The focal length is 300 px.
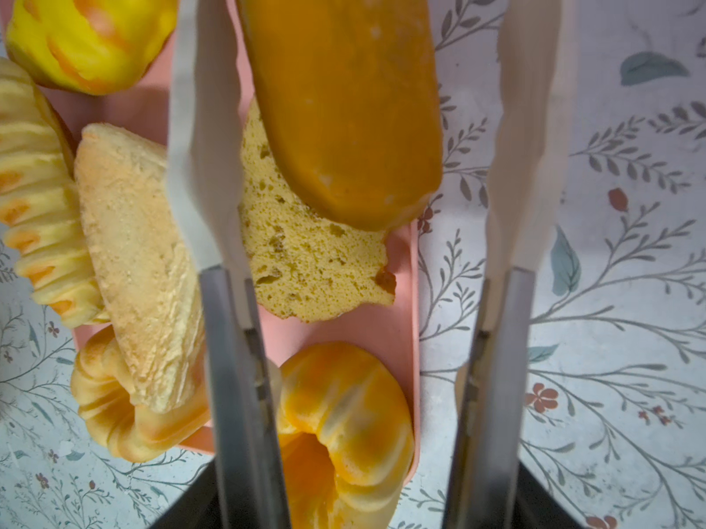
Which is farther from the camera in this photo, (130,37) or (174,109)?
(130,37)

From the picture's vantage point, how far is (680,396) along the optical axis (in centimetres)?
12.9

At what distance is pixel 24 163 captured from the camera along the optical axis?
162 millimetres

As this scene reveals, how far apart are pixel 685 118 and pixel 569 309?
0.279 feet

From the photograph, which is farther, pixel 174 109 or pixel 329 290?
pixel 329 290

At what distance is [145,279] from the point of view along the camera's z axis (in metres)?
0.150

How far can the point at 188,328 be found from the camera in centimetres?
14.5

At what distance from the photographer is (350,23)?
2.75 inches

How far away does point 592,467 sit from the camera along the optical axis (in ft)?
0.486

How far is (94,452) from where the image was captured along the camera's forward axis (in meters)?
0.295

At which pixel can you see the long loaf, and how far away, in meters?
(344, 114), 0.073 meters

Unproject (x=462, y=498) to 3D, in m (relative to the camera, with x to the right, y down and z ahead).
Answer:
(0.021, 0.042, 0.057)

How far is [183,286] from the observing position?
14.0 cm

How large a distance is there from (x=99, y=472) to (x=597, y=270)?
431 millimetres

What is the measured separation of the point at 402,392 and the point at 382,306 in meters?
0.049

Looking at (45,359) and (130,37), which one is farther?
(45,359)

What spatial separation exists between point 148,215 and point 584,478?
0.831ft

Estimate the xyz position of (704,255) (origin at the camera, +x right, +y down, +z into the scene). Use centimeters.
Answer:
(14.8, -0.4, 11.7)
